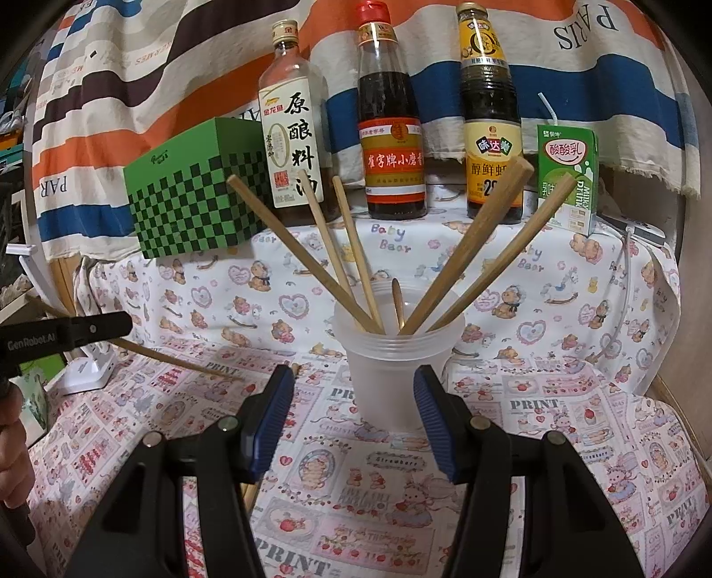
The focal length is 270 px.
what depth is the plastic cup near 392,374 at
A) 10.3 centimetres
B) 17.0 centimetres
=> B)
For the log: distance between pixel 190,102 and the plastic cup near 392,374?
A) 17.3 centimetres
B) 26.6 centimetres
C) 41.1 centimetres
=> C)
If I'm looking through this camera, how far away is pixel 406,530?
A) 80.9 centimetres
B) 23.6 centimetres
C) 12.7 centimetres
D) 43.7 centimetres
=> C)
Estimate the distance that separates pixel 476,409 and pixel 317,418.
A) 59.3 centimetres
B) 7.2 centimetres
C) 14.6 centimetres
D) 29.4 centimetres
=> C)
Which one is more in the foreground, pixel 476,409 or pixel 271,516?
A) pixel 476,409
B) pixel 271,516
=> B)
How far does the camera sit from pixel 260,444?
A) 11.0 centimetres
B) 6.8 centimetres
=> B)
What's the range from the camera to pixel 317,418?
A) 22.9 centimetres
B) 42.0 centimetres
=> A)
From the camera's point of view, is pixel 516,100 more than 8 centimetres away?
A) Yes
B) No
=> A)
